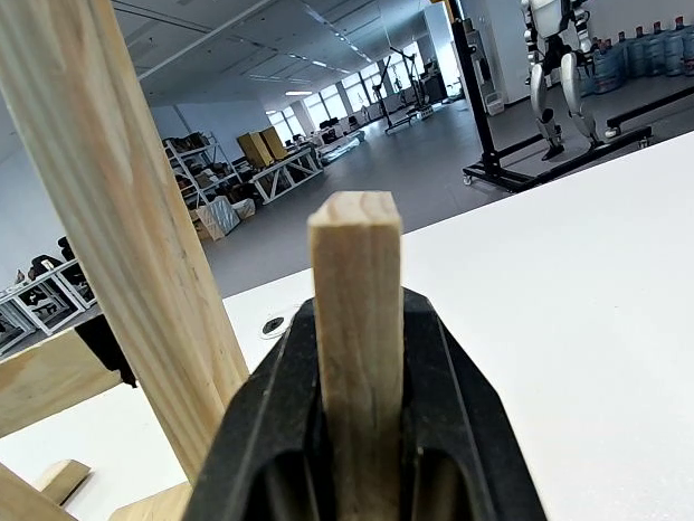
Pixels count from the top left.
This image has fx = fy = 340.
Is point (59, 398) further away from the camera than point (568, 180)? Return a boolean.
False
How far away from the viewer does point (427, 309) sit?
The photo places point (427, 309) at a depth of 7.2 centimetres.
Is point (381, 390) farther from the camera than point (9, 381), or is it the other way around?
From the camera's viewpoint, the farther of point (381, 390) and point (9, 381) is point (9, 381).
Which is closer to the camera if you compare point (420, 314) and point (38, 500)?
Comparing how far point (420, 314) and point (38, 500) are from the camera, the nearer is point (420, 314).
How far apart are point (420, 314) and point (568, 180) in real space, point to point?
Measured in 3D, the distance from point (420, 314) to point (568, 180) is 36.5 centimetres.
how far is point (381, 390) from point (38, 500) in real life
The distance from point (38, 500) to point (381, 390) is 18.2 centimetres.
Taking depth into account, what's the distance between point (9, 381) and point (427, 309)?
A string stretched from point (9, 381) to point (427, 309) would measure 14.4 centimetres.
